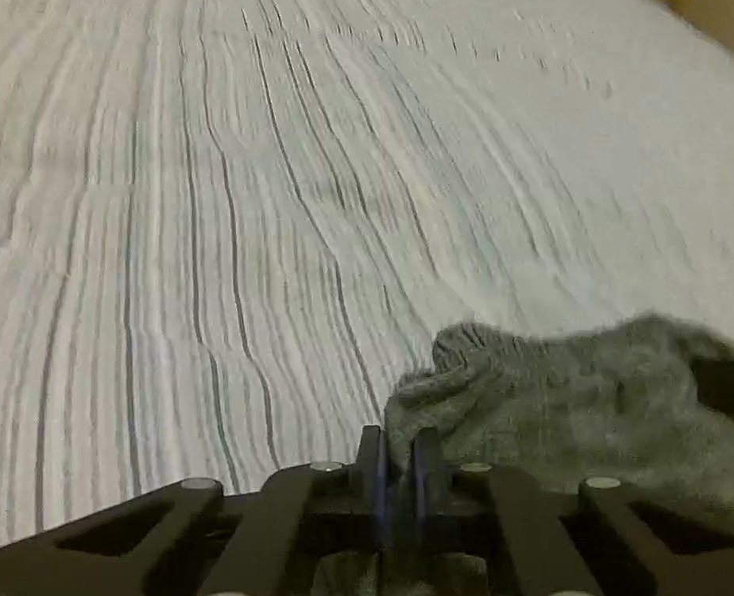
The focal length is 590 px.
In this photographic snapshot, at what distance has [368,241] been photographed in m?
0.248

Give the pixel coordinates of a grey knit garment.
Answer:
(569, 400)

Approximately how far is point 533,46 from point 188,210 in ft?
1.539

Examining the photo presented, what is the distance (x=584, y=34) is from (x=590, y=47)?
60mm

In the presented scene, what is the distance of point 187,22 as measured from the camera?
0.397 metres

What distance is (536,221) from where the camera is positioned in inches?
11.65

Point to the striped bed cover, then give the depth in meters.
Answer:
(174, 187), 0.245 meters

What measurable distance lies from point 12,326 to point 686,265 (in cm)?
32.7

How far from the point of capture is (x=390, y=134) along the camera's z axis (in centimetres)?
32.6

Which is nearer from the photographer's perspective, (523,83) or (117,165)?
(117,165)

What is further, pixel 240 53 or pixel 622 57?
pixel 622 57

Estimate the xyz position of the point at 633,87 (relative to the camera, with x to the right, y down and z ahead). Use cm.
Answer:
(28.5, -22.9, 56.1)

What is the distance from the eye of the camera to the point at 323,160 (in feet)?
0.953

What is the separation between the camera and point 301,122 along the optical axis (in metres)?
0.314

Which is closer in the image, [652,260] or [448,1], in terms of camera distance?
[652,260]

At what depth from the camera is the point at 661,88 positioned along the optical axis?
59.8 centimetres

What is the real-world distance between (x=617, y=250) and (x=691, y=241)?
0.078m

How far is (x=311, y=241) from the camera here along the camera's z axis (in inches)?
9.41

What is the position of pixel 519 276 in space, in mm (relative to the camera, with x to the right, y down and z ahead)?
(68, -10, 255)
